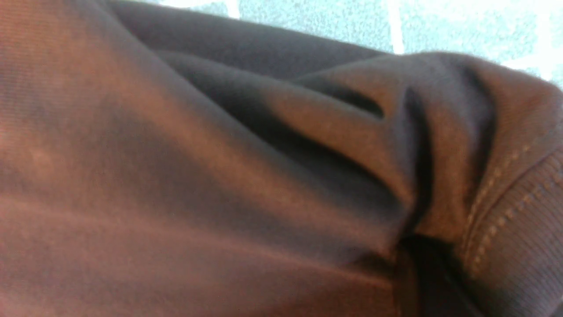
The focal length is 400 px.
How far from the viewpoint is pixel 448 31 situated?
0.418ft

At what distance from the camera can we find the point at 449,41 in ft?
0.420

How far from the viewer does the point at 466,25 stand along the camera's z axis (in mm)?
127
